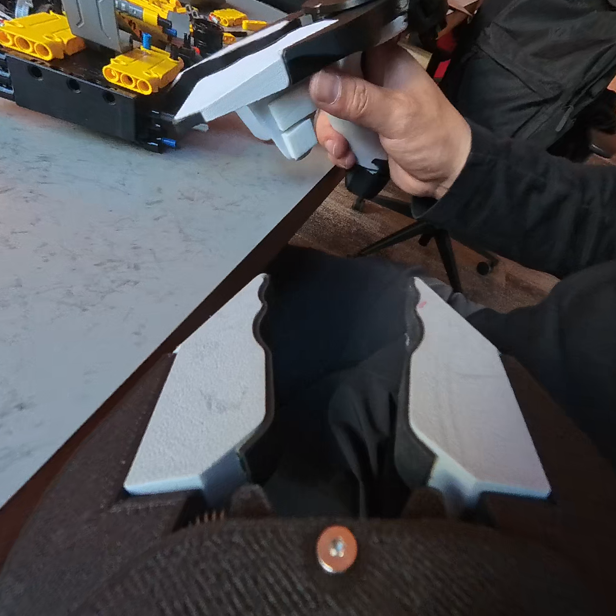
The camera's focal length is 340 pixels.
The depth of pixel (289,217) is 0.226 m.
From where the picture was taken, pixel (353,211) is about 1.489 m away.
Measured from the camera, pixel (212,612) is 0.045 m away.
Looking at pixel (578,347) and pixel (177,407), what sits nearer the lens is pixel (177,407).
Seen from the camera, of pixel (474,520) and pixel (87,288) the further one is pixel (87,288).
